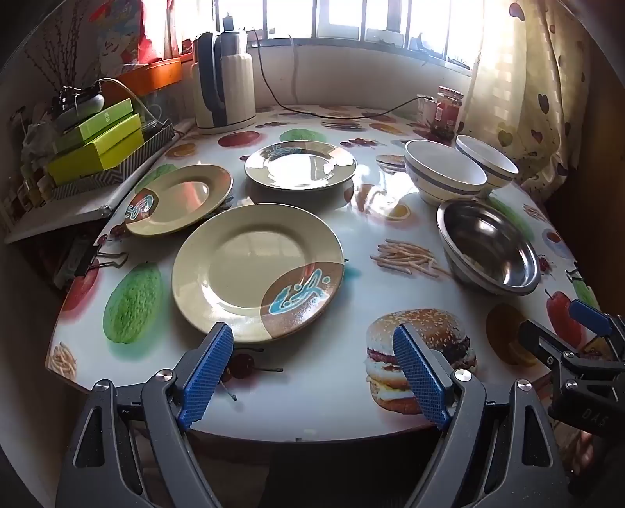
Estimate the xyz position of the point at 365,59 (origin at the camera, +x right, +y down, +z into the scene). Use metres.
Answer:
(0.159, -0.594, 0.501)

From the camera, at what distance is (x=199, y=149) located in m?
0.38

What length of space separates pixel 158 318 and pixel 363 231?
8.27 inches

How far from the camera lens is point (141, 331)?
6.31 inches

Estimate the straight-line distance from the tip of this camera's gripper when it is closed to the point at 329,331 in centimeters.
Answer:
4.3

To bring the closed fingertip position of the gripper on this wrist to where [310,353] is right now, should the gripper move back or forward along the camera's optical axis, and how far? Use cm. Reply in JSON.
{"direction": "forward", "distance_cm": 2.7}

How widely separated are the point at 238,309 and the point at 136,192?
0.29 metres

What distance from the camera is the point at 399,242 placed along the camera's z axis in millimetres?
228

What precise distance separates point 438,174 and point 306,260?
0.539 ft

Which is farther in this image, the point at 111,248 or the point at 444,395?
the point at 111,248

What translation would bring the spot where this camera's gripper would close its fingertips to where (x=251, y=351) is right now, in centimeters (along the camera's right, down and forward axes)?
(-4.2, 2.8, 2.7)

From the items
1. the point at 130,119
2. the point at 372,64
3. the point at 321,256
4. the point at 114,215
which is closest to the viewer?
the point at 321,256

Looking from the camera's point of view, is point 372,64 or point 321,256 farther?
point 372,64

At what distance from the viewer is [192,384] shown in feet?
0.22

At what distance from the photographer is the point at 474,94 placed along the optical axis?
1.510 feet

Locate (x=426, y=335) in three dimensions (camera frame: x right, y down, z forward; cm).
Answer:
(8.9, 5.7, 16.3)

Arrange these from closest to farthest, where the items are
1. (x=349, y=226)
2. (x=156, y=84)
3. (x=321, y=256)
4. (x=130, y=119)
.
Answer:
(x=321, y=256) < (x=349, y=226) < (x=130, y=119) < (x=156, y=84)

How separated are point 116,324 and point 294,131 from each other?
43.8 centimetres

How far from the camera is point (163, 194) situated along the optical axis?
273 millimetres

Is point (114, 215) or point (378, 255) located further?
point (114, 215)

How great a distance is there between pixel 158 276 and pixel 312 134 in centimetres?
37.5

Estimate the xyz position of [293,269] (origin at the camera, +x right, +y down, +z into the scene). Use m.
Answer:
(-0.014, 0.006, 0.202)

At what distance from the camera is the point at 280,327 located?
15.8 centimetres

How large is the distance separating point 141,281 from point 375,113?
0.69 meters

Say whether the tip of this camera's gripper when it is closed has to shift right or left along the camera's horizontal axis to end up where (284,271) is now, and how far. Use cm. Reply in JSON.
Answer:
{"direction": "left", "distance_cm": 2.2}

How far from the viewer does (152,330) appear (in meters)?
0.16

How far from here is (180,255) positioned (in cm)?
19.6
